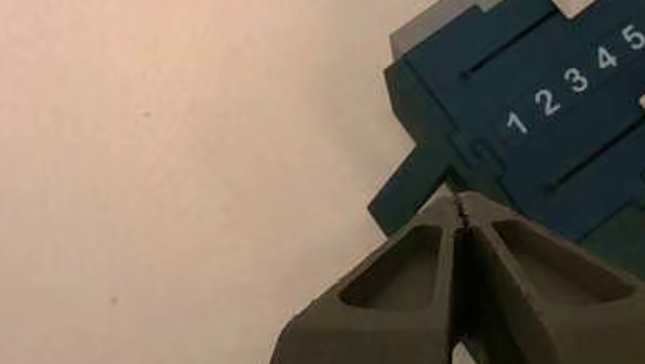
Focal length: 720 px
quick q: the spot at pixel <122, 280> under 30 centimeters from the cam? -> No
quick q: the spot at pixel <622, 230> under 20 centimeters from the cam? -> No
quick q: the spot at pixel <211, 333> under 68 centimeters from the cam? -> Yes
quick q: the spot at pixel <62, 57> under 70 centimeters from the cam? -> Yes
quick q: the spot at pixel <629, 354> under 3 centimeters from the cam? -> No
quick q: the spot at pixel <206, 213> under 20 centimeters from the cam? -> No
